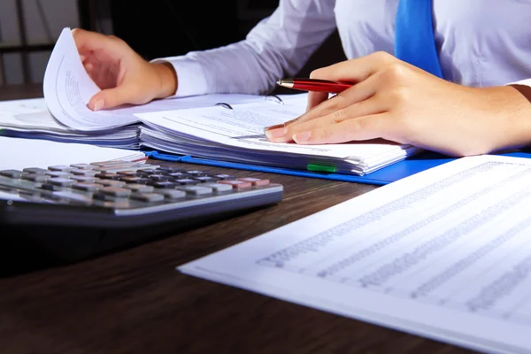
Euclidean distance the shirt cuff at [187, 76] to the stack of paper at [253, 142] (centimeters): 31.1
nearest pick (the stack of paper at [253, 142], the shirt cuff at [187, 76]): stack of paper
